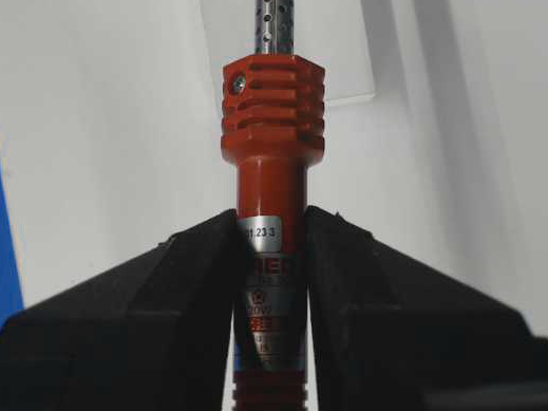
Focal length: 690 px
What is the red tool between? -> the two black gripper fingers
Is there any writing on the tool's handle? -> Yes, there is printed text on it.
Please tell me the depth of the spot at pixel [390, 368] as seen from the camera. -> Roughly 2.9in
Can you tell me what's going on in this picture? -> A black gripper is around the red handle of what looks like a soldering iron, with a perforated metal tube at its top, over a pale surface with a white block-like object and a bit of blue at the left edge.
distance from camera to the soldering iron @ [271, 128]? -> Roughly 5.9in
